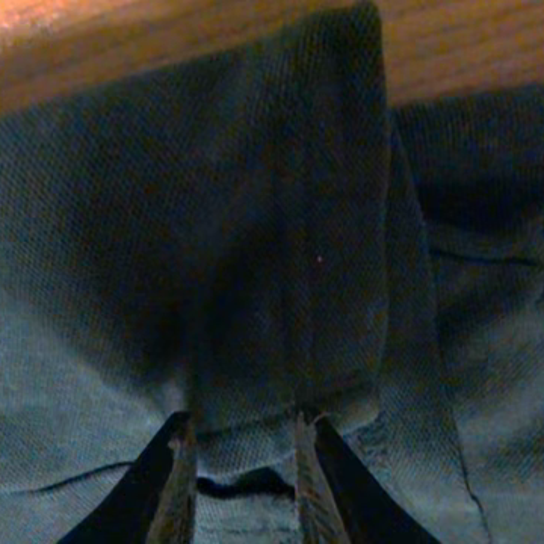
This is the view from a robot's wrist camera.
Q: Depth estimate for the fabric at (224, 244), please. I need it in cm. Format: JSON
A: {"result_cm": 9.3}
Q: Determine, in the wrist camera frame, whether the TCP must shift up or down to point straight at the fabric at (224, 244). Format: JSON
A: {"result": "up"}
